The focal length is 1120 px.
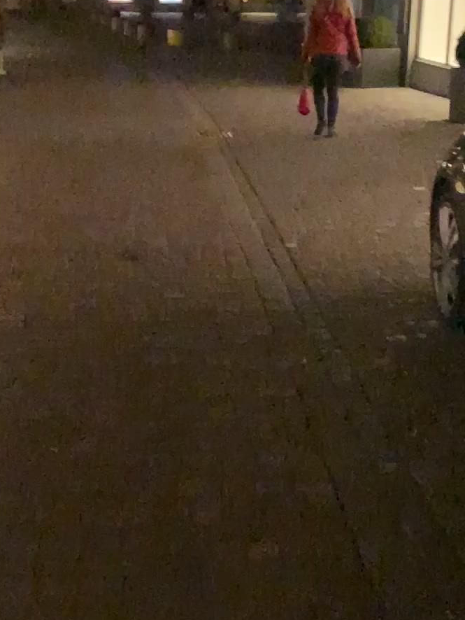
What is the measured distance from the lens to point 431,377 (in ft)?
13.9

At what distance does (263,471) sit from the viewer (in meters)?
3.37

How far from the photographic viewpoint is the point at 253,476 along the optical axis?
333 cm

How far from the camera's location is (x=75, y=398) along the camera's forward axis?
3959 mm

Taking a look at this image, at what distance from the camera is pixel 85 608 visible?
257 centimetres

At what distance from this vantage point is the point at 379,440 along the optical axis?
3.63 metres

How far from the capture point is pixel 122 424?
3727 mm
